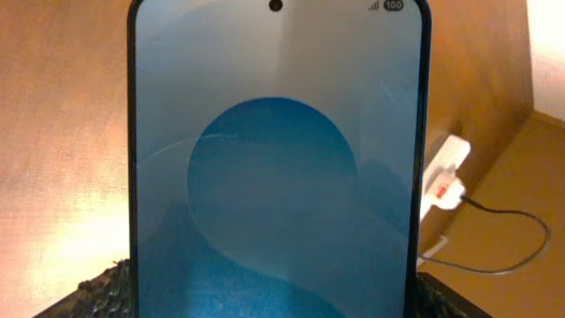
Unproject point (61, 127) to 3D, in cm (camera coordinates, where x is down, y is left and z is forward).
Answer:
(-1.6, 11.2, 17.5)

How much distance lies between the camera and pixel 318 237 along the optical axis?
9.1 cm

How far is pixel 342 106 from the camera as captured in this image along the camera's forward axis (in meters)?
0.09

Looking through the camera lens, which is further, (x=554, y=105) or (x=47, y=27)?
(x=554, y=105)

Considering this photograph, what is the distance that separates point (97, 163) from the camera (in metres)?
0.20

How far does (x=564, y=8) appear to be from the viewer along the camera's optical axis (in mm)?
444

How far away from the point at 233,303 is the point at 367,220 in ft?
0.14

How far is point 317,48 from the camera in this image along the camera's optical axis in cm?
8.8

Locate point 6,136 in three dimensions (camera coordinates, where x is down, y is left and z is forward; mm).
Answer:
(-10, 130, 162)

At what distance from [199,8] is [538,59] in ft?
2.31

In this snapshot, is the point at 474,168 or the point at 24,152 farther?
the point at 474,168

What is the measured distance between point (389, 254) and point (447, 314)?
20 millimetres

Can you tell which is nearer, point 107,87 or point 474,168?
point 107,87

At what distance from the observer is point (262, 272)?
0.09 meters

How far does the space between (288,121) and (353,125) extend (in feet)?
0.05

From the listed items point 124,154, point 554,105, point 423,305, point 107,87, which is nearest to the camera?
point 423,305

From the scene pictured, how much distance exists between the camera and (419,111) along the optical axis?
0.09 m

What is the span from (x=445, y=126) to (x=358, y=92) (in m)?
0.48

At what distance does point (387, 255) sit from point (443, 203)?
0.49 meters

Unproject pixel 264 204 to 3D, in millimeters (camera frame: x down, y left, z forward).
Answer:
(12, 5, 91)

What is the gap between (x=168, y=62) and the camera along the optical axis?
8.9cm

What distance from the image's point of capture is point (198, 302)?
0.310ft

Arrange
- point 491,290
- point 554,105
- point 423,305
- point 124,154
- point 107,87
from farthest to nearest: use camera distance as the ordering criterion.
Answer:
point 491,290 → point 554,105 → point 124,154 → point 107,87 → point 423,305
